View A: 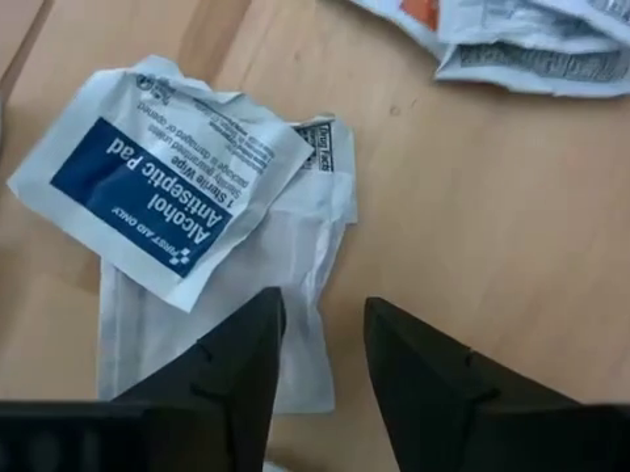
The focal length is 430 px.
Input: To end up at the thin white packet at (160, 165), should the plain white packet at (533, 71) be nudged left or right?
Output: left
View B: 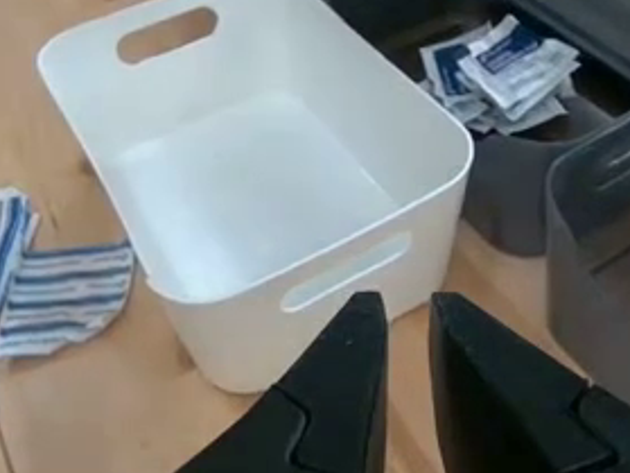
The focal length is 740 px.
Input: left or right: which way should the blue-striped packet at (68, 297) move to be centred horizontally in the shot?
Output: right
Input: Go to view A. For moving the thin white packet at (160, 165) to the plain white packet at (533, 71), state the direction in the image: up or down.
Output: up
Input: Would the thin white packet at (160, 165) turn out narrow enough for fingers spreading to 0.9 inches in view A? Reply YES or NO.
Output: NO
